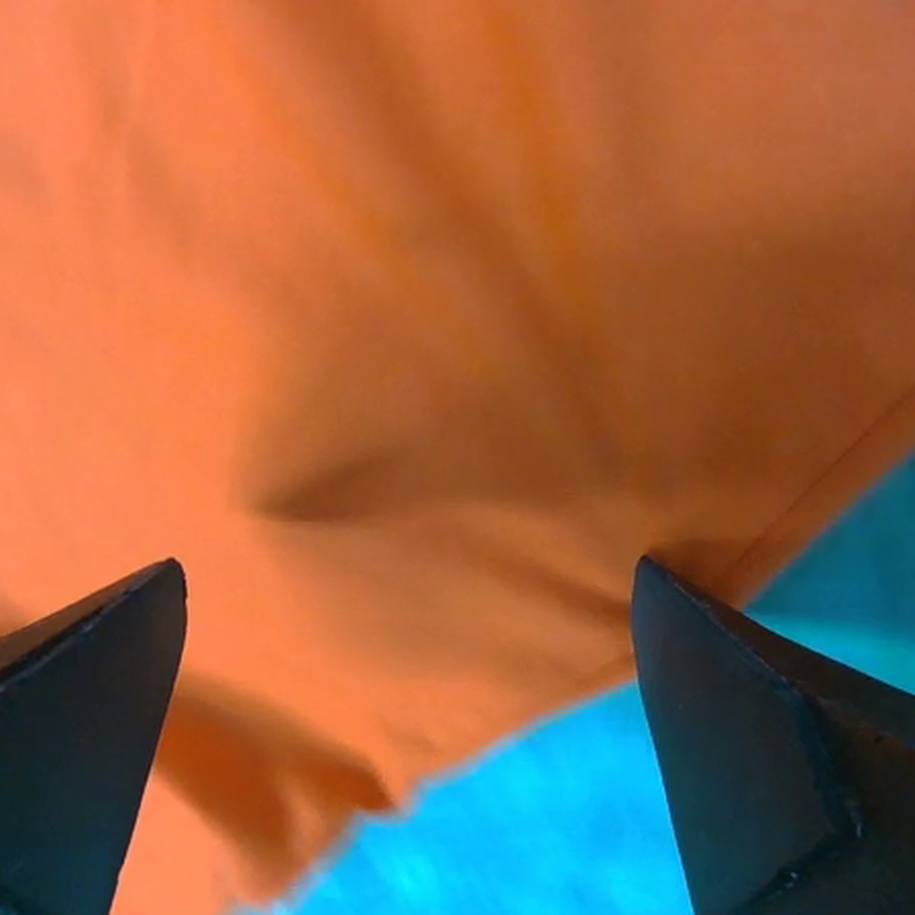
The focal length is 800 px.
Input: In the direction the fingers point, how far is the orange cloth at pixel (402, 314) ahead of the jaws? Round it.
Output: The orange cloth at pixel (402, 314) is 3 cm ahead.
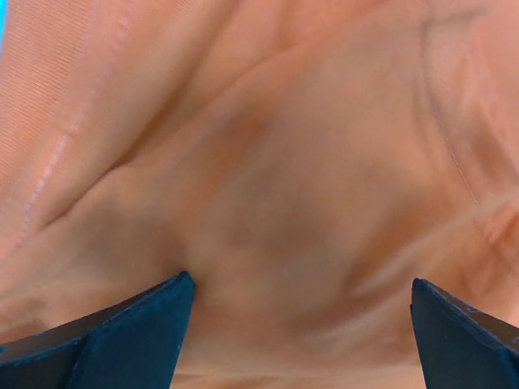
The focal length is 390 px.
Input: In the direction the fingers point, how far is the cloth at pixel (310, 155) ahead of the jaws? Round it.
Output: The cloth at pixel (310, 155) is 3 cm ahead.
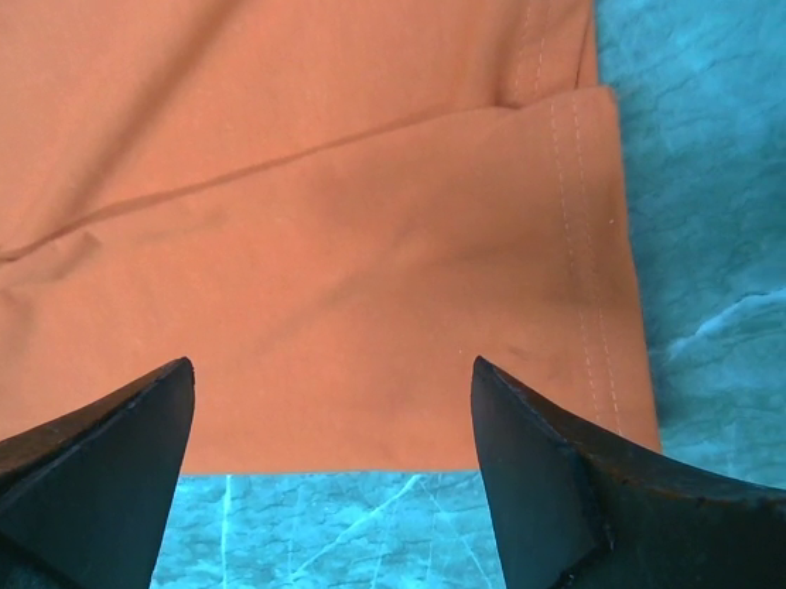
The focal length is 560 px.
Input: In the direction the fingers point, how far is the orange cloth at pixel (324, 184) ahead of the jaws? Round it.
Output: The orange cloth at pixel (324, 184) is 8 cm ahead.
